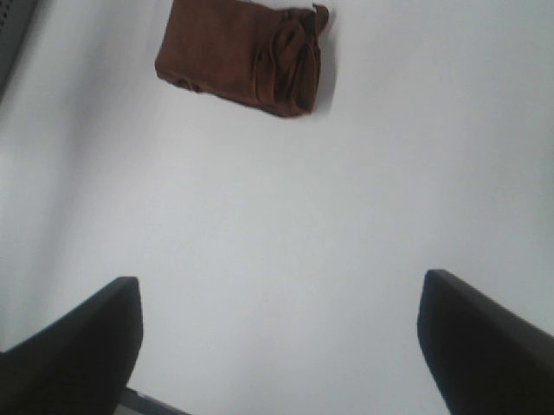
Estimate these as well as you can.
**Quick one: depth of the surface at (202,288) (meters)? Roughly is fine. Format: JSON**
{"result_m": 0.44}

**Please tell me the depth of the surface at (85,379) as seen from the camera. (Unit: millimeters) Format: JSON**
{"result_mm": 88}

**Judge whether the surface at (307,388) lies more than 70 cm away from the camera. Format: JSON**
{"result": false}

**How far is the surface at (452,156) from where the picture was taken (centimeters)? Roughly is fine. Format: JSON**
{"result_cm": 37}

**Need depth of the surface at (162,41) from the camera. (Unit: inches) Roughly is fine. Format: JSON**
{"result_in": 18}

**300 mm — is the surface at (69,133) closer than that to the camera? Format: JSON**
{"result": false}

